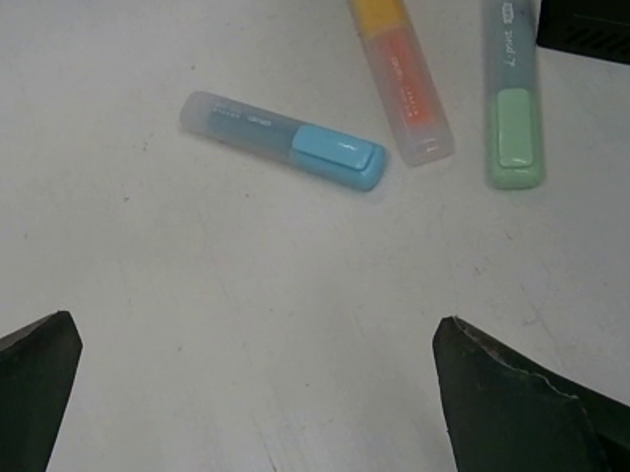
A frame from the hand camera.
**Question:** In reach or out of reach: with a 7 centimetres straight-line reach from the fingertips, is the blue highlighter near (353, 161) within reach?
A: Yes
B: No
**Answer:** B: No

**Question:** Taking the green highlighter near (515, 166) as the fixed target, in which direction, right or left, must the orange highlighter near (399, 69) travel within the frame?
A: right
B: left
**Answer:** A: right

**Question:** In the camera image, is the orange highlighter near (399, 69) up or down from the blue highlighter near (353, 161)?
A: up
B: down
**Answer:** A: up

